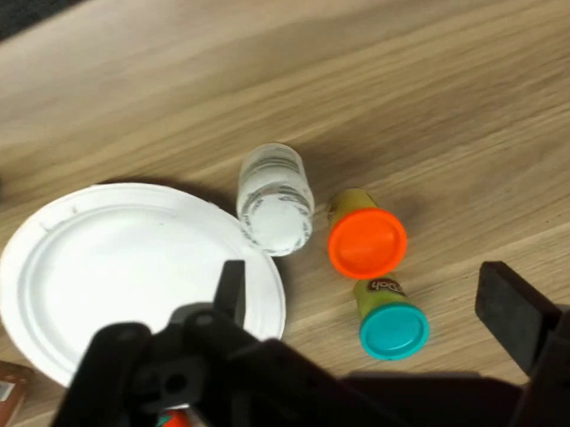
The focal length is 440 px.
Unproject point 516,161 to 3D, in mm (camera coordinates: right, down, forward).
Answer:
(170, -39, 321)

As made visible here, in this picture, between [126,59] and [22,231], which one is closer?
[126,59]

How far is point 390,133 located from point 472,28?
3.19 inches

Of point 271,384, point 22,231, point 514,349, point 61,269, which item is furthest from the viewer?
point 61,269

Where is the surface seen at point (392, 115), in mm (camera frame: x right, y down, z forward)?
(74, -68, 301)

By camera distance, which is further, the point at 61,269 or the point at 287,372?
the point at 61,269

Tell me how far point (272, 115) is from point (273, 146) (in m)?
0.021

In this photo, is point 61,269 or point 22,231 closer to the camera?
point 22,231

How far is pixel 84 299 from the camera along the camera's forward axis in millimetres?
346

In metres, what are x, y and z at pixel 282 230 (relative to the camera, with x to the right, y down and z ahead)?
(-0.001, 0.009, 0.241)

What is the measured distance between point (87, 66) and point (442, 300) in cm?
32.7

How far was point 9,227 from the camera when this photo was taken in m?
0.321

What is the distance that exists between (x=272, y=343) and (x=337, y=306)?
0.284 meters

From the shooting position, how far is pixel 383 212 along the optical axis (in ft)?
0.897

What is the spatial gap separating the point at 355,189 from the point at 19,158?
0.237 m

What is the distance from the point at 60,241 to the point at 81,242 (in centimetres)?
1.4

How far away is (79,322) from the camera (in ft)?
1.157

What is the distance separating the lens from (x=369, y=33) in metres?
0.276

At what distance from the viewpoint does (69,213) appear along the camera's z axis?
296 mm

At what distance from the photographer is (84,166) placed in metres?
0.304

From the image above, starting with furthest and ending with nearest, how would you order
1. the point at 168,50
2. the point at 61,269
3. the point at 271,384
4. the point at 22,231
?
the point at 61,269 → the point at 22,231 → the point at 168,50 → the point at 271,384

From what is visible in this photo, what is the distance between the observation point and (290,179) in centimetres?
24.8

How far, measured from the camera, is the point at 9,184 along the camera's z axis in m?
0.307
